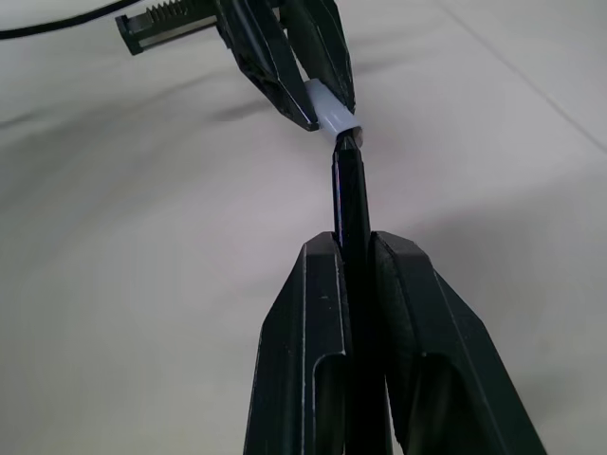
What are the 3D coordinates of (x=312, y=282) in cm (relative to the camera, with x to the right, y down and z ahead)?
(0.3, 1.0, 7.0)

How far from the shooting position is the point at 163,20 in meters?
0.17

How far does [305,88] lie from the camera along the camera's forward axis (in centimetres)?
11.6

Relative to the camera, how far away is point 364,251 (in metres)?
0.09

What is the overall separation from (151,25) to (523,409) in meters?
0.19

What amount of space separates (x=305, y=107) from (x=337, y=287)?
66 millimetres

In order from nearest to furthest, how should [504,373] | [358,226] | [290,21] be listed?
[504,373], [358,226], [290,21]

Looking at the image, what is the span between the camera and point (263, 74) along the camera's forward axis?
4.72 inches

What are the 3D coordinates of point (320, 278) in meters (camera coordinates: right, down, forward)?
(0.004, 0.010, 0.071)

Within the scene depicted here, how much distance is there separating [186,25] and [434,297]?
0.16 m

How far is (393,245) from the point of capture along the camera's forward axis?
0.08 metres

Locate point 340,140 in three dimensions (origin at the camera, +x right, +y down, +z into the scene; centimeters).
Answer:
(1.2, -2.5, 11.0)

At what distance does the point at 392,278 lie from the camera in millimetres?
71

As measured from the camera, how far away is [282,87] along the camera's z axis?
11.5 cm

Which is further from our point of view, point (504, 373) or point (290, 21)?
point (290, 21)

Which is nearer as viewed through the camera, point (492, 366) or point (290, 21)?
point (492, 366)

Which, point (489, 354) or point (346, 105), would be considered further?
point (346, 105)

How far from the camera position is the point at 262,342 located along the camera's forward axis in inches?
2.48

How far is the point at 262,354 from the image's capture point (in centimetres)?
6.1

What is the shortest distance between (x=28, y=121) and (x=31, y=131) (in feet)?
0.04

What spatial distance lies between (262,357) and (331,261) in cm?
2.5

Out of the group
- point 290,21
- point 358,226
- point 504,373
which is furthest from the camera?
point 290,21

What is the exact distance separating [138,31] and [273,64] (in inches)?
3.58
